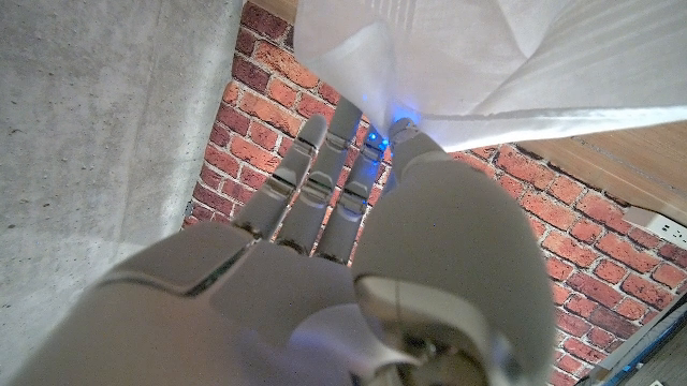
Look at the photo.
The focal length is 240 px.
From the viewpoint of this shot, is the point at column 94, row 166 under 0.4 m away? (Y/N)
N
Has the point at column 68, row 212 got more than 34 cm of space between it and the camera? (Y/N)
Y
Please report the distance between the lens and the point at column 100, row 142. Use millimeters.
Somewhere near 541 mm.
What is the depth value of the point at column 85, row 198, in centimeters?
That's 56.6 cm.
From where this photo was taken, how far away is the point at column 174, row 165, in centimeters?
Roughly 79.5 cm.
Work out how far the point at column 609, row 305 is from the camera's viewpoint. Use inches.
Approximately 31.2 in.
